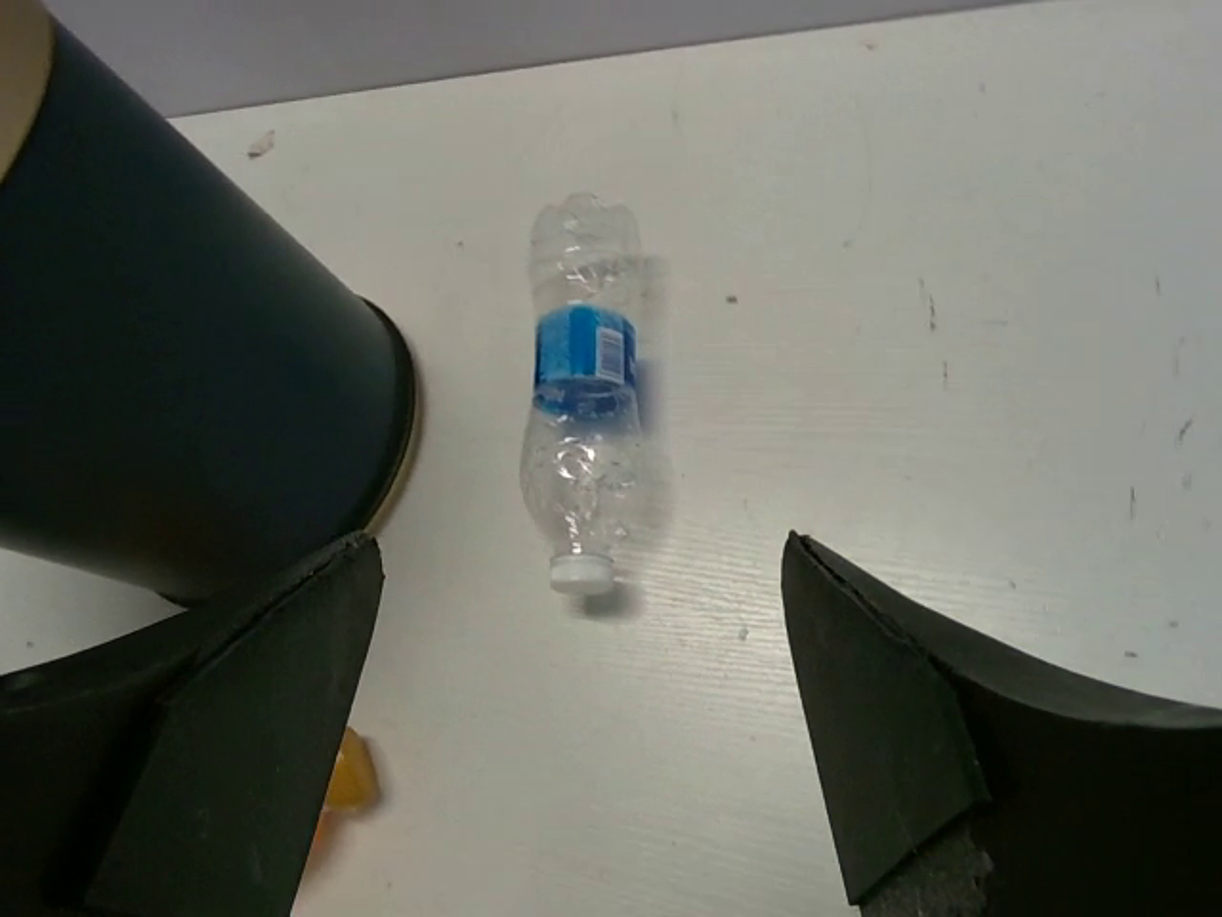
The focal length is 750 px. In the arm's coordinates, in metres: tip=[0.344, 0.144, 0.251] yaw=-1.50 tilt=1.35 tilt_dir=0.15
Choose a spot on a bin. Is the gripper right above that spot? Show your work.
Bin: at (172, 383)
Where the gripper would land: (759, 711)
Gap right in the picture ≈ -0.220 m
Gap up in the picture ≈ 0.122 m
Picture right, in the arm's axes = (cos(yaw), sin(yaw)) = (cos(-1.50), sin(-1.50)) = (0.071, -0.997)
Picture up, in the arm's axes = (-sin(yaw), cos(yaw)) = (0.997, 0.071)
Move = gap right × picture right + gap up × picture up = -0.220 × (0.071, -0.997) + 0.122 × (0.997, 0.071) = (0.106, 0.228) m
Goal = tip + move = (0.344, 0.144) + (0.106, 0.228) = (0.450, 0.372) m
Length of the move = √(0.106² + 0.228²) = 0.251 m
Lined up (within 0.02 m)? 0.251 ≥ 0.02, so no
